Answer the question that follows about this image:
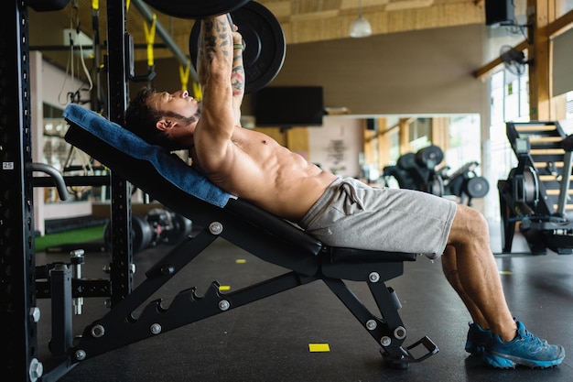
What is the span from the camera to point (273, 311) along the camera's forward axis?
245 centimetres

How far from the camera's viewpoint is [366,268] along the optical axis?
1541mm

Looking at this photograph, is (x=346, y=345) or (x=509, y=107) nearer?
(x=346, y=345)

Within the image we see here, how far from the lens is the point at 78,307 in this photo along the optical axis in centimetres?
197

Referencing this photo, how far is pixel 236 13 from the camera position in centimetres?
194

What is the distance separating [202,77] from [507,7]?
216 inches

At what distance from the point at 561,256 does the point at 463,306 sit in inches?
85.9

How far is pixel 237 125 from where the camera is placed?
5.72ft

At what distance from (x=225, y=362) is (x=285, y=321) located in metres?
0.58

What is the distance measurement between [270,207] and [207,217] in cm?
20

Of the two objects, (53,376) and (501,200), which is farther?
(501,200)

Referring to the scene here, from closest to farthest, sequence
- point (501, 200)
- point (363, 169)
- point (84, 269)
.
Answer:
1. point (84, 269)
2. point (501, 200)
3. point (363, 169)

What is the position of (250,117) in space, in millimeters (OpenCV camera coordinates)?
(-647, -1310, 9055)

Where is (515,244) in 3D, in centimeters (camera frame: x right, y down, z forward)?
(229, 53, 507)

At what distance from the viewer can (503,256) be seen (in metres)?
4.09

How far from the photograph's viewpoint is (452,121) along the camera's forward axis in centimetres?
1053

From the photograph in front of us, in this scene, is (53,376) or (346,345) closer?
(53,376)

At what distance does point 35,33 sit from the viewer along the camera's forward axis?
229 inches

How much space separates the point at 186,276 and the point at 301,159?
1.98 metres

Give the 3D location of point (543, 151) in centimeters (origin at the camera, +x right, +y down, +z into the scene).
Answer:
(225, -35, 445)

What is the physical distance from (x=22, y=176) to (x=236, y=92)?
80 cm

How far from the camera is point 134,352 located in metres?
1.85

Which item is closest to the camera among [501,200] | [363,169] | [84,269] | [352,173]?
[84,269]
